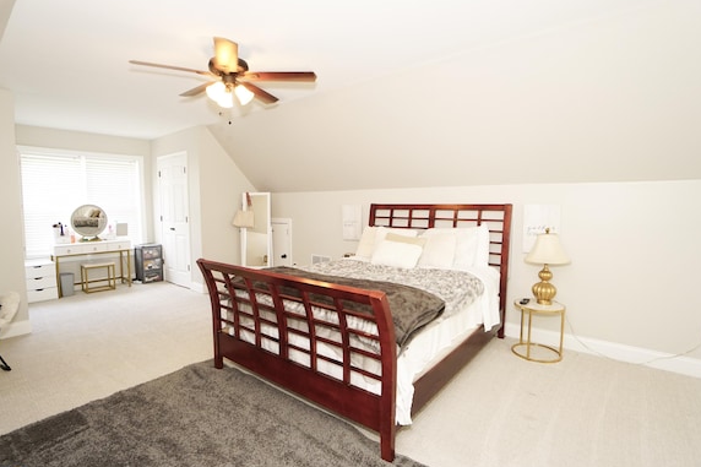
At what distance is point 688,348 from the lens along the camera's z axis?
2.94 m

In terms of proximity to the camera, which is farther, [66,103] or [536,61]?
[66,103]

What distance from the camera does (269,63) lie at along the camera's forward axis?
2928 mm

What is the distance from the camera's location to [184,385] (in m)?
2.67

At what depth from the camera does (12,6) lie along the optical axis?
208 centimetres

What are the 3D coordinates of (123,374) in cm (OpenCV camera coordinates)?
(-181, 112, 287)

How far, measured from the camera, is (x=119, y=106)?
4.14 meters

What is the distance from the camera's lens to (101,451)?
6.43 ft

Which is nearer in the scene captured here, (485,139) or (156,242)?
(485,139)

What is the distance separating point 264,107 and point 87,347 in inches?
120

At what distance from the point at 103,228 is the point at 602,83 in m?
6.50

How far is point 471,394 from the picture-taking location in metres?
2.60

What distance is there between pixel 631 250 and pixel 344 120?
9.41 ft

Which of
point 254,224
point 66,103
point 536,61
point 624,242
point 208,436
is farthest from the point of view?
point 254,224

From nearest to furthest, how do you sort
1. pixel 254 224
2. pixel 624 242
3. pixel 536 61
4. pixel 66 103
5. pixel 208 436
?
pixel 208 436 < pixel 536 61 < pixel 624 242 < pixel 66 103 < pixel 254 224

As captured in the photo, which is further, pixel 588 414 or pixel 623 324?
pixel 623 324

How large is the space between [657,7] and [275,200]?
16.3 ft

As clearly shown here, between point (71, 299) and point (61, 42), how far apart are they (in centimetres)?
386

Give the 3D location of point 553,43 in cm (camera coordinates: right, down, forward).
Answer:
(133, -125, 241)

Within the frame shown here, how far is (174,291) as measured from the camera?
5.52 meters

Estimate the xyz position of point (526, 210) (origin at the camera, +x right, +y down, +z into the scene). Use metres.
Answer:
(1.69, -0.23, 3.53)

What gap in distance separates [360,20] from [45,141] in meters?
5.46

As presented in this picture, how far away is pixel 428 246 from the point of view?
3568 millimetres
